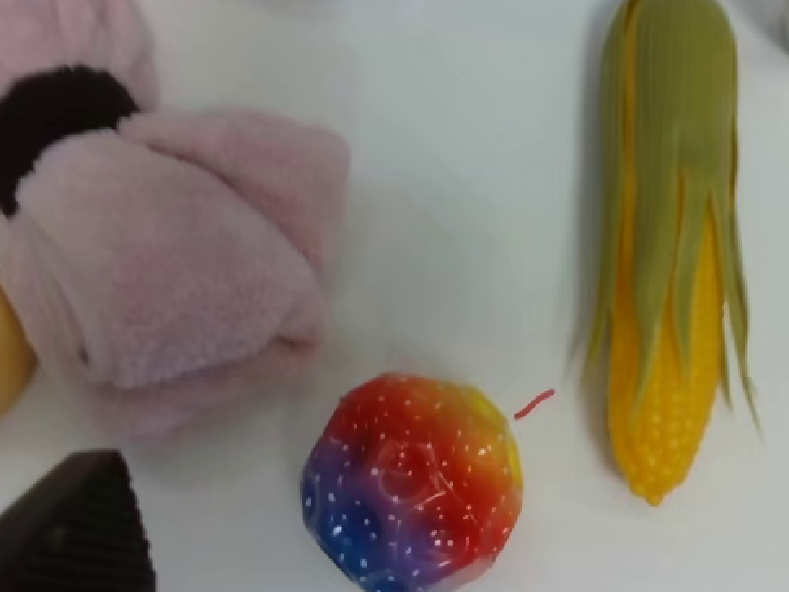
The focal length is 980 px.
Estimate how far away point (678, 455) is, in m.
0.304
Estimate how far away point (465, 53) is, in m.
0.379
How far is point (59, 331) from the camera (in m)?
0.294
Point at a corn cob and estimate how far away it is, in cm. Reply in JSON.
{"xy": [670, 263], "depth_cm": 30.5}
